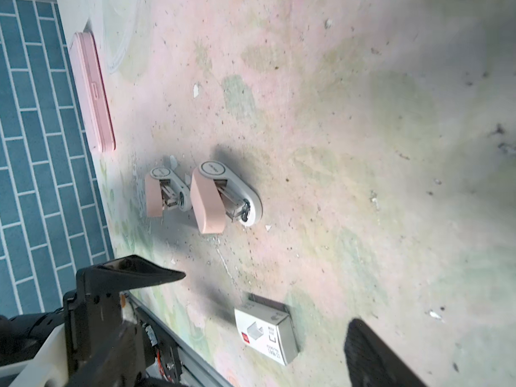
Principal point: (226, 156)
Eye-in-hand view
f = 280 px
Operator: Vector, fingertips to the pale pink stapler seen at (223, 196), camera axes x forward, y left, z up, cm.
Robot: (13.7, 1.0, 3.3)
